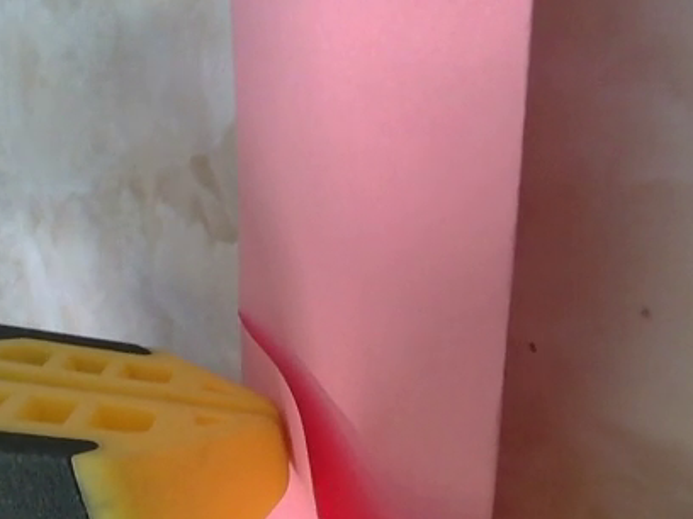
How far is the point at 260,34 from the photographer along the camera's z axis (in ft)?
0.425

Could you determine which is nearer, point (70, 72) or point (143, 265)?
point (143, 265)

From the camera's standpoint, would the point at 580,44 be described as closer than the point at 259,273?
Yes

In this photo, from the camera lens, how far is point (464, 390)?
3.51 inches

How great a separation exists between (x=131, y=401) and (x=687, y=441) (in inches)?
3.44

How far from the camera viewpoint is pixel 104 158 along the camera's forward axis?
198 millimetres

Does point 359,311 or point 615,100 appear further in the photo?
point 359,311

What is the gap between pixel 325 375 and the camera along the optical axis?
11.6 centimetres

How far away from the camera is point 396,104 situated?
0.098 m

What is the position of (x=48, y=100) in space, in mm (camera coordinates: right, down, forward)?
(-99, -52, 227)

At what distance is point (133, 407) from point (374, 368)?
1.68 inches

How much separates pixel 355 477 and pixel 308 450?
0.054 feet

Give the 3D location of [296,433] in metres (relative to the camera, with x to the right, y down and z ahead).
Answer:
(-0.010, 0.033, 0.125)

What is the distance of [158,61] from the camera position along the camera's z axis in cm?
16.5

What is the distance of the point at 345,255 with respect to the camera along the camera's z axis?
0.109m

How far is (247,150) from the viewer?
0.138 m

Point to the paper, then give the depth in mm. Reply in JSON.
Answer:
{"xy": [377, 204], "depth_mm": 102}

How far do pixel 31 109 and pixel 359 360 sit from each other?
0.189m
